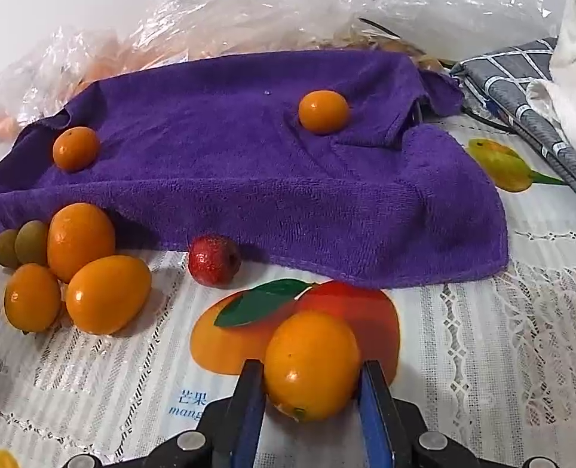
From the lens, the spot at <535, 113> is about 19.9cm away.
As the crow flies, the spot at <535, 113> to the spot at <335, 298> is 19.0cm.
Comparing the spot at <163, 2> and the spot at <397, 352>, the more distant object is the spot at <163, 2>.
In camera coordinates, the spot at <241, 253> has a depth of 16.8cm.
